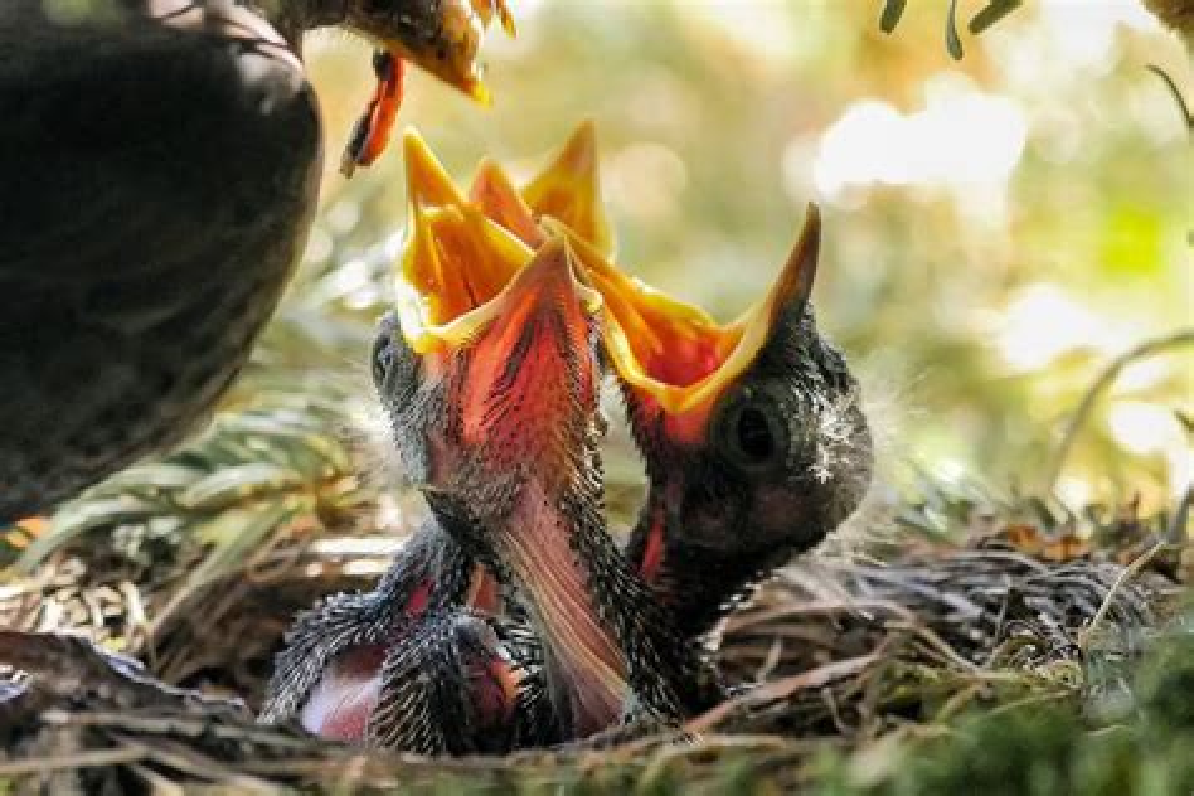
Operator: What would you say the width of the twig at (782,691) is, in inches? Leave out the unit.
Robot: 0.1
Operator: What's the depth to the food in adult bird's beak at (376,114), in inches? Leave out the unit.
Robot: 19.2
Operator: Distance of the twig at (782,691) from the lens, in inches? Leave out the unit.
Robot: 15.9
